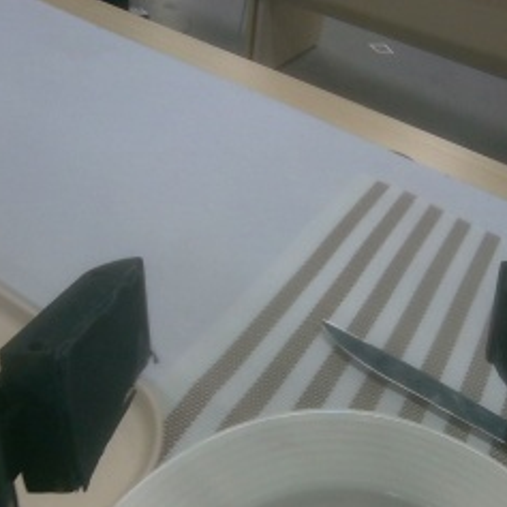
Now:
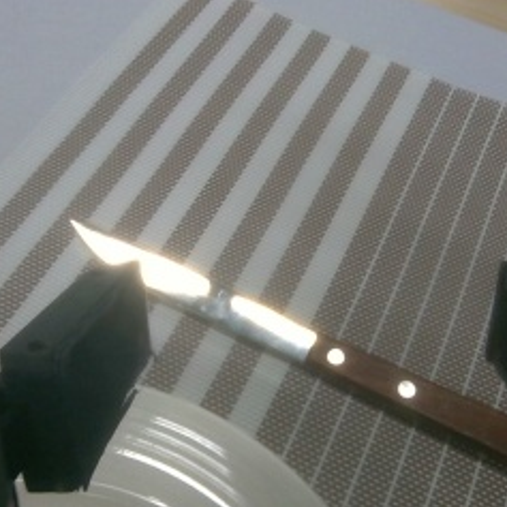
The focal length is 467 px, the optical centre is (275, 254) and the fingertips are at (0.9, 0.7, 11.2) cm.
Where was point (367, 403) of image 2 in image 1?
out of view
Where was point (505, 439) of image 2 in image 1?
out of view
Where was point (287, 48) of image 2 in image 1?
[443, 227]
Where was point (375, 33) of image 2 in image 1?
[502, 225]
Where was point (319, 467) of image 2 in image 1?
out of view
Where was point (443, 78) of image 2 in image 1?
out of view
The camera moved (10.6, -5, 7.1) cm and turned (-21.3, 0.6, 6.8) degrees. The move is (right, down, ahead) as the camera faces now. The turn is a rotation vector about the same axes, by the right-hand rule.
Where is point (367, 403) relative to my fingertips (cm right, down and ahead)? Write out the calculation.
Same point in image 1: out of view, so can't triangulate
Estimated depth ~ 17.4 cm
Right of the camera = (x - centre x) * depth / focal length = (367 - 275) * 17.4 / 467 = 3.4 cm
Down from the camera = (y - centre y) * depth / focal length = (403 - 254) * 17.4 / 467 = 5.6 cm
Offset = (right, down, depth) - fingertips = (3.4, 5.6, 17.4) - (0.9, 0.7, 11.2) = (2.5, 4.9, 6.2) cm
If I closed now, would that point be between the fingertips? no
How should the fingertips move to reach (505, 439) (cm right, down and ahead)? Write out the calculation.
Same point in image 1: out of view, so can't triangulate
Estimated depth ~ 16.5 cm
Right of the camera = (x - centre x) * depth / focal length = (505 - 275) * 16.5 / 467 = 8.1 cm
Down from the camera = (y - centre y) * depth / focal length = (439 - 254) * 16.5 / 467 = 6.5 cm
Offset = (right, down, depth) - fingertips = (8.1, 6.5, 16.5) - (0.9, 0.7, 11.2) = (7.2, 5.8, 5.3) cm
If I closed now, would that point be between the fingertips? no
